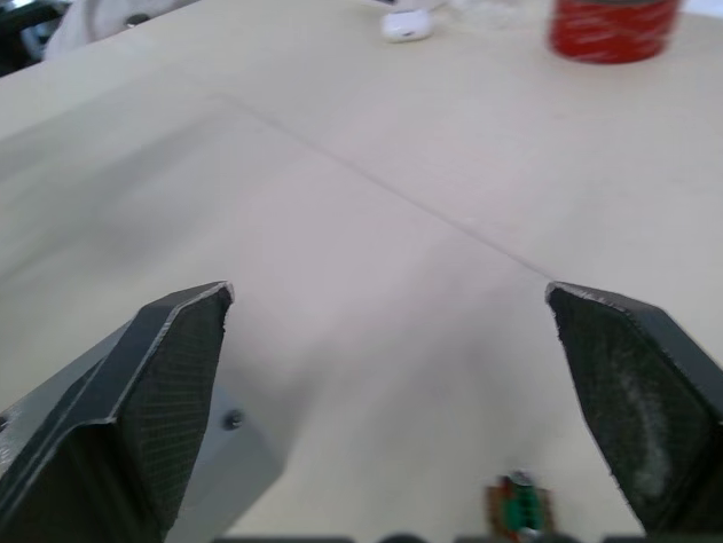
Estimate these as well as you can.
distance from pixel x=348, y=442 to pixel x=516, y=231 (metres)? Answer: 0.159 metres
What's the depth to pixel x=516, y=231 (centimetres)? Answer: 27.2 centimetres
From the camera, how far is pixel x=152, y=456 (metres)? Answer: 0.065 metres
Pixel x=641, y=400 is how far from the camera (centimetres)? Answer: 7.0 centimetres
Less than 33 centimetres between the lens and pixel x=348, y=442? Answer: yes
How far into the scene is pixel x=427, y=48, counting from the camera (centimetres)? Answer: 46.5 centimetres
